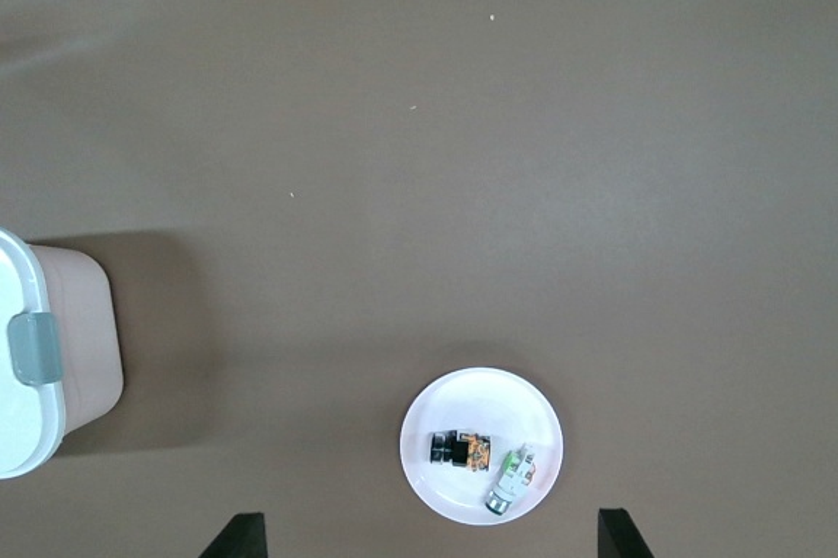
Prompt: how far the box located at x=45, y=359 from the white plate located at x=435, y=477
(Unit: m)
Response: 0.405 meters

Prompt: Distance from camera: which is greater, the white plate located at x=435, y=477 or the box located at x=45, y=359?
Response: the white plate

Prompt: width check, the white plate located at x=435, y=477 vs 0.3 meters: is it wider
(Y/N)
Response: N

